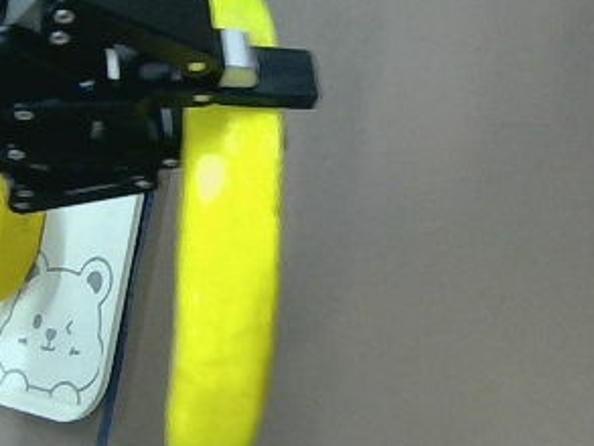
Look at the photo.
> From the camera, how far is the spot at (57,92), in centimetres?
30.9 centimetres
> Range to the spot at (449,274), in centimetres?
48.6 centimetres
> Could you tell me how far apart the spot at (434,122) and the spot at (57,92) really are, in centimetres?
25.3 centimetres
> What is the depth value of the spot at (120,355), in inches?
24.3 inches
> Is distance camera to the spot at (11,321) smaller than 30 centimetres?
no
